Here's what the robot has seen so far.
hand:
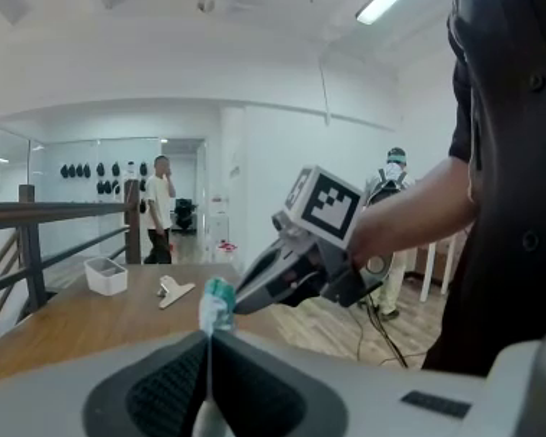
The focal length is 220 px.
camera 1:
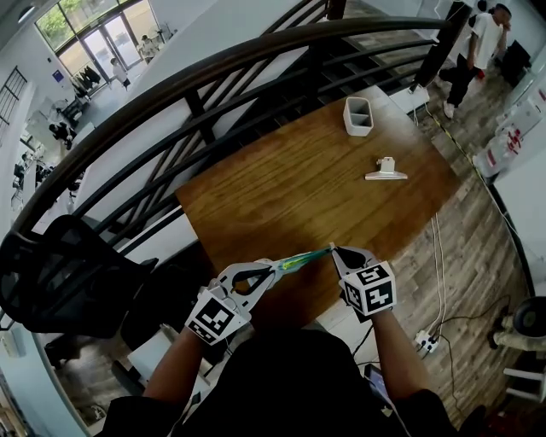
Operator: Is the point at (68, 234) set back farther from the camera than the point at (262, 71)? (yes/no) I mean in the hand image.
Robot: yes
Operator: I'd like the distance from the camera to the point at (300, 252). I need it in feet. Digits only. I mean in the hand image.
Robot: 0.8
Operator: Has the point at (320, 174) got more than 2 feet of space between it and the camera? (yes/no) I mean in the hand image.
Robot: no
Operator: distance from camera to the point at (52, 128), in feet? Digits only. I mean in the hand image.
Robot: 8.5
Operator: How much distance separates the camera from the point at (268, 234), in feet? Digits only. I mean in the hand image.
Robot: 8.2
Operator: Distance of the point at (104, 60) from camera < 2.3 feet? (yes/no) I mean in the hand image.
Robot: no
